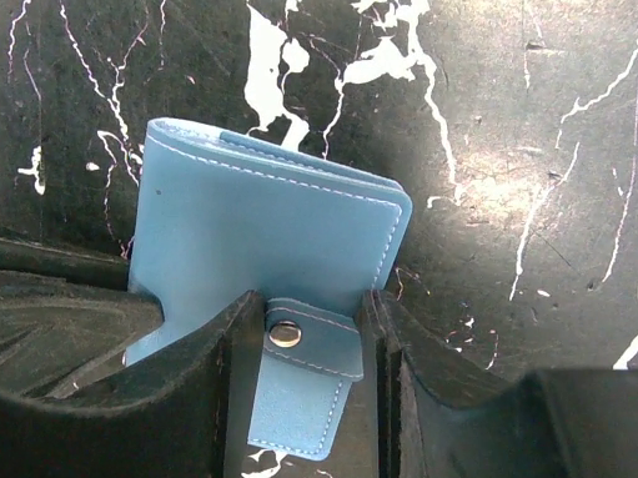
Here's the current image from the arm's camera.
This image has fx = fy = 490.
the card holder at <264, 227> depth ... 5.5 in
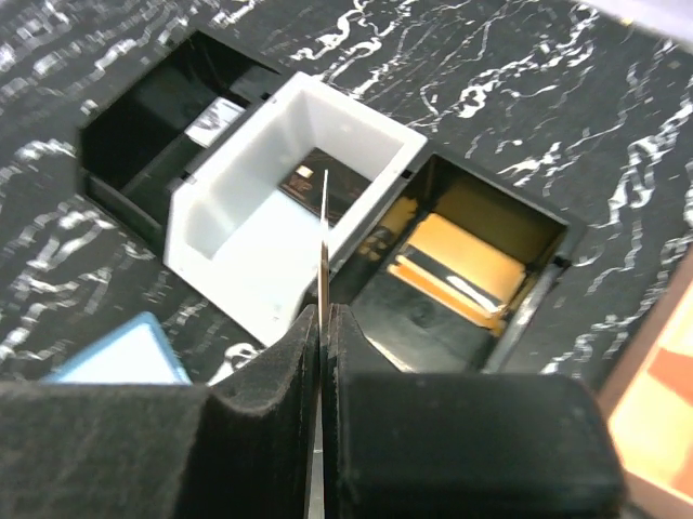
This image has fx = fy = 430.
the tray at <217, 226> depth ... 13.5 in
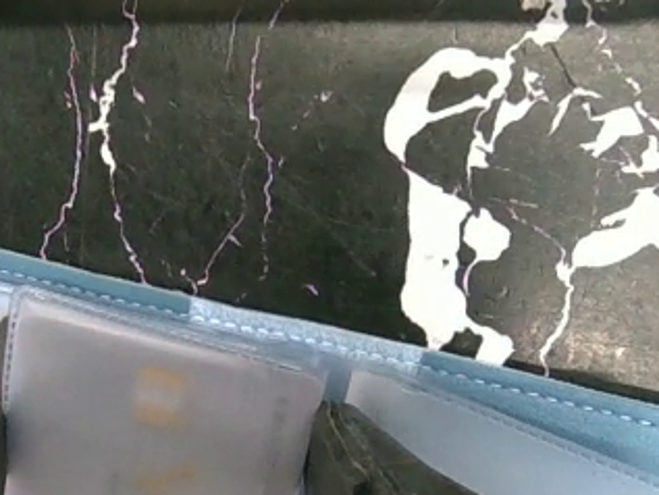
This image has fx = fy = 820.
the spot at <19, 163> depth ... 5.9 in
